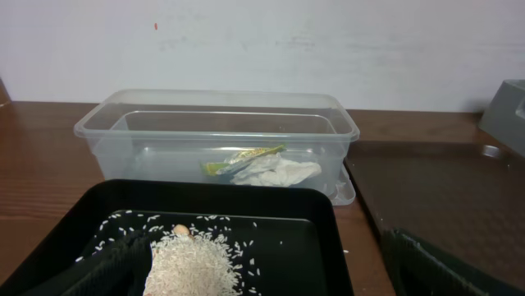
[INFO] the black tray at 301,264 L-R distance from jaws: 4 centimetres to the right
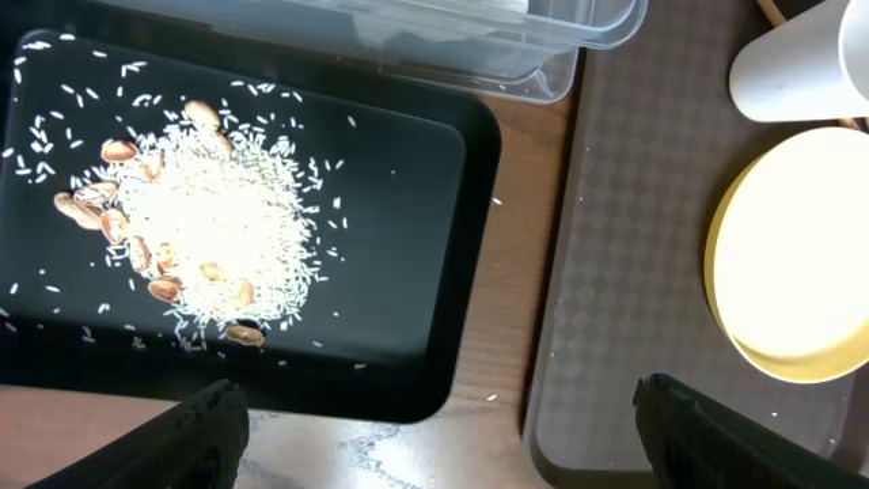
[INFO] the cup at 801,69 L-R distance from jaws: 21 centimetres to the right
